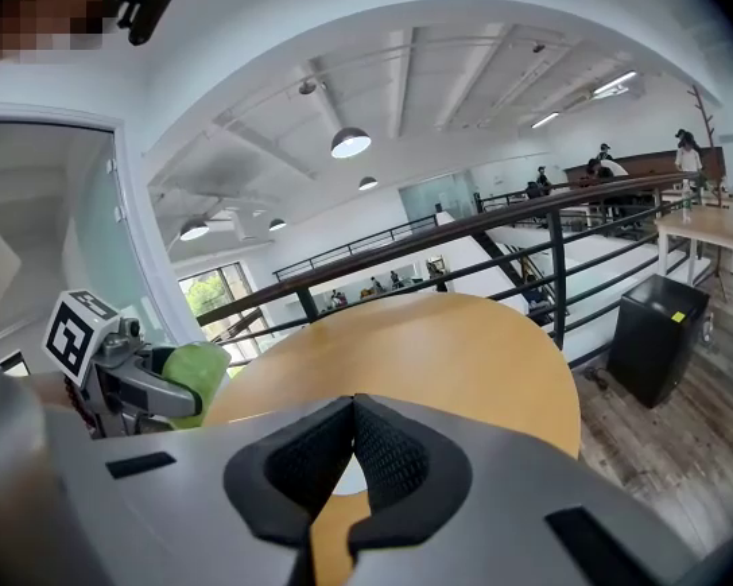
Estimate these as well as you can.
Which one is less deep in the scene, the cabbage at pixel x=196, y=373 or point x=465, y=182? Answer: Should be the cabbage at pixel x=196, y=373.
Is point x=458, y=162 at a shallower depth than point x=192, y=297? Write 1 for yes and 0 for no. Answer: 0
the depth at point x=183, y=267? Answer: 3.80 meters from the camera.
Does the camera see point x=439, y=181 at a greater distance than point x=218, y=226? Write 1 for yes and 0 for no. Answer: 1
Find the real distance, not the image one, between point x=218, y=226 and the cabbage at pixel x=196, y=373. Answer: approx 4.51 meters
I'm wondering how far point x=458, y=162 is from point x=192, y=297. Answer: About 9.56 meters.
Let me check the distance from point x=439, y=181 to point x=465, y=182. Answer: Estimated: 1.01 meters.
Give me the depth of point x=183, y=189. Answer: Its depth is about 2.98 meters.
